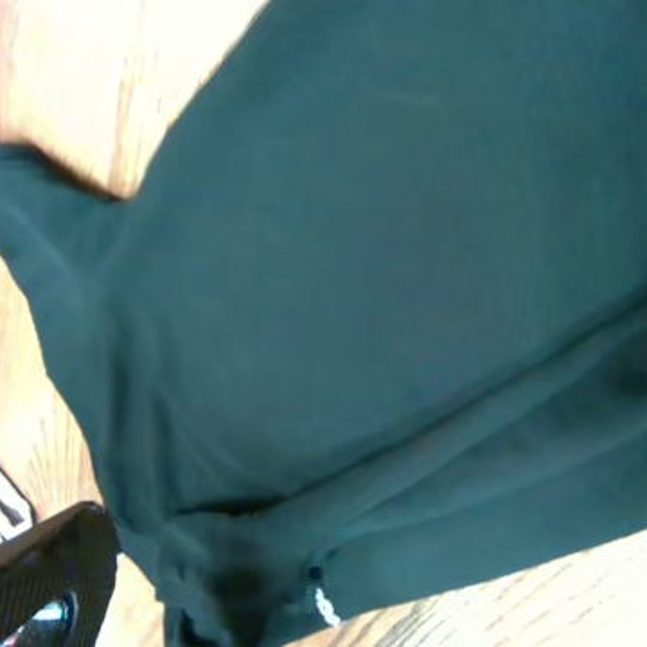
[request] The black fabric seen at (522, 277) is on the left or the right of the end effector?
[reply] The answer is right.
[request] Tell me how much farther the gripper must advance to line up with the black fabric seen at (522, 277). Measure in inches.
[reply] It's 5.4 in.
